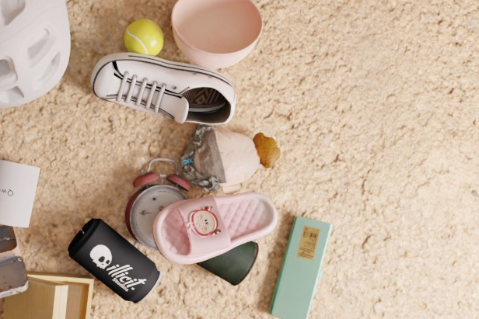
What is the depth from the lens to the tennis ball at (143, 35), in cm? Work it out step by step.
Edge pixels: (123, 37), (163, 37)
Real size parallel to the image plane ≈ 6.6 cm
Apparent size = 163 - 123 = 40 px
Focal length ≈ 710 px
Distance = focal length × real size / apparent size = 710 × 6.6 / 40 = 117.2 cm
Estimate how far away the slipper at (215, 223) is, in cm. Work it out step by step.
Edge pixels: (155, 243), (273, 204)
Real size parallel to the image plane ≈ 20.1 cm
Apparent size = √((273 - 155)² + (243 - 204)²) = 124 px
Distance = focal length × real size / apparent size = 710 × 20.1 / 124 = 115.1 cm
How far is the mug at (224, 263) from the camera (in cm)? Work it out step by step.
Edge pixels: (201, 267), (257, 243)
Real size parallel to the image plane ≈ 10.4 cm
Apparent size = √((257 - 201)² + (267 - 243)²) = 61 px
Distance = focal length × real size / apparent size = 710 × 10.4 / 61 = 121.0 cm
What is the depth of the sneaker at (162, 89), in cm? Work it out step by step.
Edge pixels: (91, 72), (235, 104)
Real size parallel to the image plane ≈ 23.8 cm
Apparent size = √((235 - 91)² + (104 - 72)²) = 148 px
Distance = focal length × real size / apparent size = 710 × 23.8 / 148 = 114.2 cm
